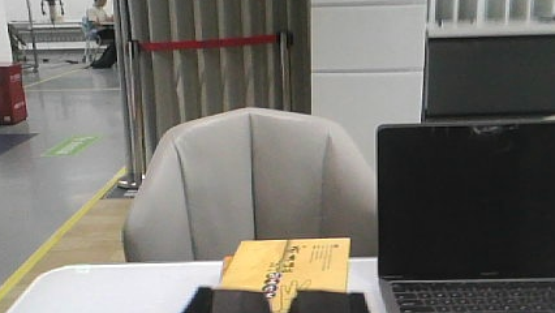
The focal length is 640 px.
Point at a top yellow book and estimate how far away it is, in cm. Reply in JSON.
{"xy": [275, 269], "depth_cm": 76.5}
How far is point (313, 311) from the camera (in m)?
0.106
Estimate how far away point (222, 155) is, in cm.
121.0
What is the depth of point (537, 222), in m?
0.847
